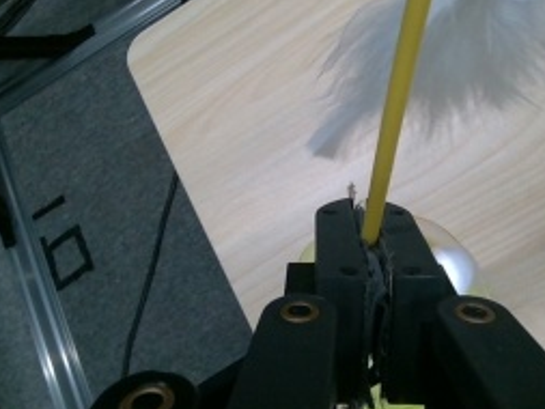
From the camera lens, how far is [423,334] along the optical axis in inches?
3.16

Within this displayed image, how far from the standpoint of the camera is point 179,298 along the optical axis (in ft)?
3.453

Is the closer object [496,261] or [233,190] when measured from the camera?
[496,261]

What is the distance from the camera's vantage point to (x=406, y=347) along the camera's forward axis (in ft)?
0.270

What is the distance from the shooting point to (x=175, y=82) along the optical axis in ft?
1.322

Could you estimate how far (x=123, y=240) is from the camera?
1.126 m

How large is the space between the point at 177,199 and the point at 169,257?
134mm

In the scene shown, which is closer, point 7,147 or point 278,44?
point 278,44

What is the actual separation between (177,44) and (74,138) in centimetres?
91.5

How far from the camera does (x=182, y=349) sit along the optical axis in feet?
3.374

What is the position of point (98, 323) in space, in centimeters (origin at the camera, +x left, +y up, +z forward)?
(39.5, -27.4, 110.4)

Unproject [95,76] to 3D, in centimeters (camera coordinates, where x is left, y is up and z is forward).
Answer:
(44.4, 32.5, 124.0)

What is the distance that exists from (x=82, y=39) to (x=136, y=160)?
379 millimetres

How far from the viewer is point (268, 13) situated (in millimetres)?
389

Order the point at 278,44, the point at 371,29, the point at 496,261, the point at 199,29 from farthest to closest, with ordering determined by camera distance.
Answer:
the point at 199,29 → the point at 278,44 → the point at 371,29 → the point at 496,261

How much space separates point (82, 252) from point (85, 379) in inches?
11.40

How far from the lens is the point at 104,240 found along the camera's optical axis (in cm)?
114.2

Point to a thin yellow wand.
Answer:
(399,97)
